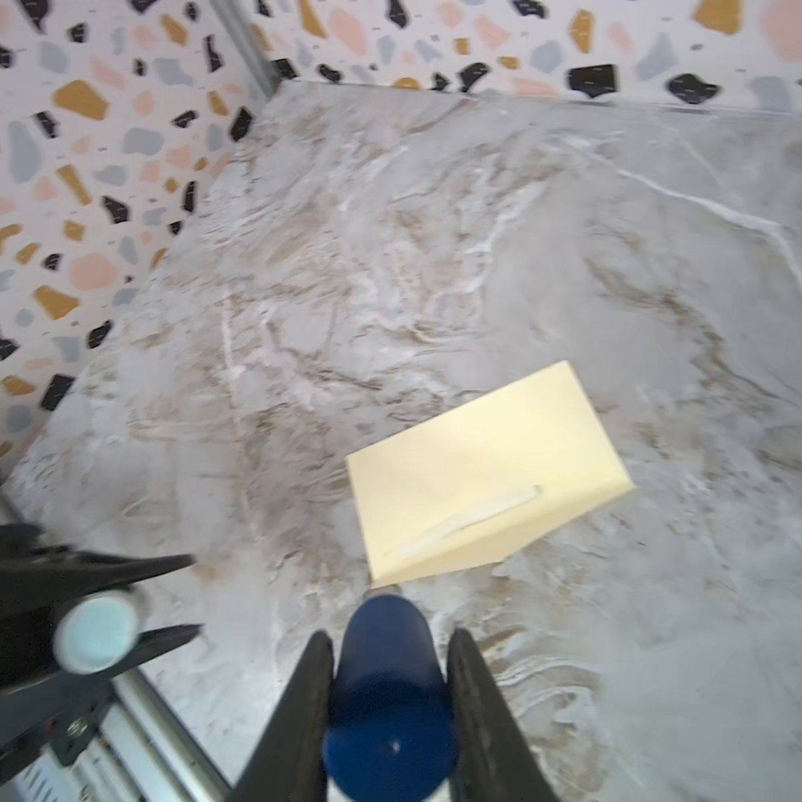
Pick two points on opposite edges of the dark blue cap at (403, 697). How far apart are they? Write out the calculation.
Actual span ≈ 2.0 cm
Edges: (330, 697), (450, 697)
Span in pixels = 450 - 330 = 120 px
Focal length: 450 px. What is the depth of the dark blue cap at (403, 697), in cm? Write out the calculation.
Depth = focal length * actual span / span in pixels = 450 * 2.0 / 120 = 7.5 cm
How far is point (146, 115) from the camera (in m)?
0.654
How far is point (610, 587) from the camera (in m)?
0.323
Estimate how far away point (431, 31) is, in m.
0.559
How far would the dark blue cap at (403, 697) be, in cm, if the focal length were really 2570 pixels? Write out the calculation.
Depth = focal length * actual span / span in pixels = 2570 * 2.0 / 120 = 42.8 cm
